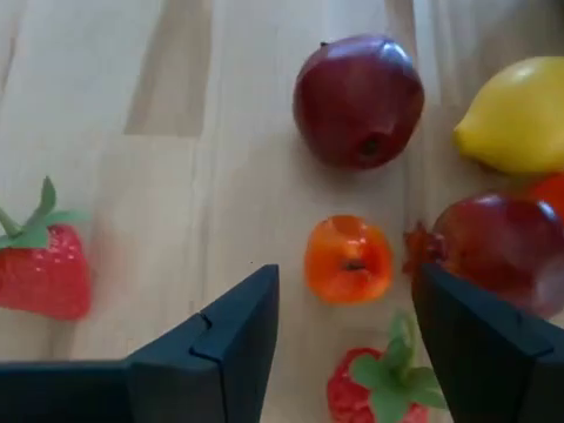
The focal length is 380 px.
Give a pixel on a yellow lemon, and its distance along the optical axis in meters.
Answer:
[535, 114], 0.120 meters

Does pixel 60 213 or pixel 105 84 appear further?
pixel 105 84

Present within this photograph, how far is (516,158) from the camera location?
0.420 feet

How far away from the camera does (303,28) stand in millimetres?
172

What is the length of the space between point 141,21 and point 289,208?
0.108 m

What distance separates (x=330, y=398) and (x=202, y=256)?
0.067m

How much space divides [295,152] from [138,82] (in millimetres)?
73

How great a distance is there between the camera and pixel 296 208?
15.0 cm

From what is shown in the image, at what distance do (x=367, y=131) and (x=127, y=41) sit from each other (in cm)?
11.7

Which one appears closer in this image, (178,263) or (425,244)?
(425,244)

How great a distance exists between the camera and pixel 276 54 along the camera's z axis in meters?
0.168

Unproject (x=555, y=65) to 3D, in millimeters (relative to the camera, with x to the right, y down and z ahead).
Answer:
(96, -52, 125)

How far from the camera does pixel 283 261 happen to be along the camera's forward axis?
14.4 cm

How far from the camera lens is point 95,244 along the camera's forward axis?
5.81 inches

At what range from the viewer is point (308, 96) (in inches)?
4.97

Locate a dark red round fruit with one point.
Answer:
[510,254]

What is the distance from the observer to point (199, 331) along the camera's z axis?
67 mm

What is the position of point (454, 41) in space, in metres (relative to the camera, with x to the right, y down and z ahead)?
(0.080, -0.079, 0.169)

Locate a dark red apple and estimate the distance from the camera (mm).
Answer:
(358, 100), 120 mm
